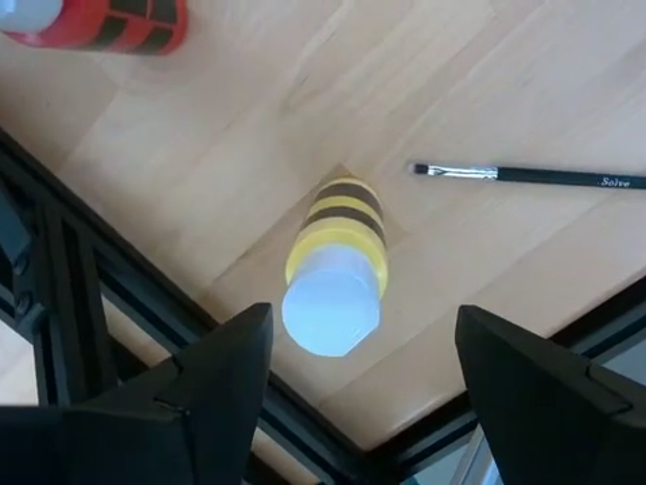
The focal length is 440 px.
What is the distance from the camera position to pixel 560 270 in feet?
0.695

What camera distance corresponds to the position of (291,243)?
218 mm

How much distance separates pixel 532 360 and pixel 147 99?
190 mm

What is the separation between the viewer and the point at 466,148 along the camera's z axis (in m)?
0.195

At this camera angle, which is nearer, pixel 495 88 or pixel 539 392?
pixel 539 392

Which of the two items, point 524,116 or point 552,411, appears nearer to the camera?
point 552,411

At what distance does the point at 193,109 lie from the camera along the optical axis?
0.651ft

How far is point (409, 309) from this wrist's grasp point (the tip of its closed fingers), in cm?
12.2

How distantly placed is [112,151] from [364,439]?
0.212 meters

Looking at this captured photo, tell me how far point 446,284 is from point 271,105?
0.397ft

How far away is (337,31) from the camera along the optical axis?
0.182m

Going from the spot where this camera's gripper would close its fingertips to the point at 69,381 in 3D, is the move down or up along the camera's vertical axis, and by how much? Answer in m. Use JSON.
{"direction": "down", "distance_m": 0.030}

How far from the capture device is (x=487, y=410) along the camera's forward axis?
0.089 meters

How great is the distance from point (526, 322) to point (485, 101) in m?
0.114

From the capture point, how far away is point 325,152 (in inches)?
7.89

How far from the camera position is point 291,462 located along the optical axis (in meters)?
0.262

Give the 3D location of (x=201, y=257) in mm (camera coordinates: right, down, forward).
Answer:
(-63, 8, 225)

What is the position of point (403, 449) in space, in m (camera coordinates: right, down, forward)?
(0.047, 0.122, 0.254)

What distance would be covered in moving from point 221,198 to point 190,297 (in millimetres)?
59

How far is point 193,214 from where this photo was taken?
0.711ft

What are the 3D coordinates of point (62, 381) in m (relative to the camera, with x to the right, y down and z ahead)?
(-0.094, 0.050, 0.156)

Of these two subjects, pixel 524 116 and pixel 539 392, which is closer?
pixel 539 392

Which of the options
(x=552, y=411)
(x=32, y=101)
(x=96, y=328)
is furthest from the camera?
(x=32, y=101)

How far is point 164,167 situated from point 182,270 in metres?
0.054

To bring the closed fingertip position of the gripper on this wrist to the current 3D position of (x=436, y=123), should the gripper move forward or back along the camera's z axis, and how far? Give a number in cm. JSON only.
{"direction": "forward", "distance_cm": 8.3}

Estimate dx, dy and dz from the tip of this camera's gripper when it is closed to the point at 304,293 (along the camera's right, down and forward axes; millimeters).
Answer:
(-15, -7, 9)

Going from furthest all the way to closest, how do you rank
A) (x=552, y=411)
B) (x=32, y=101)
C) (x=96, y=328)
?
1. (x=32, y=101)
2. (x=96, y=328)
3. (x=552, y=411)
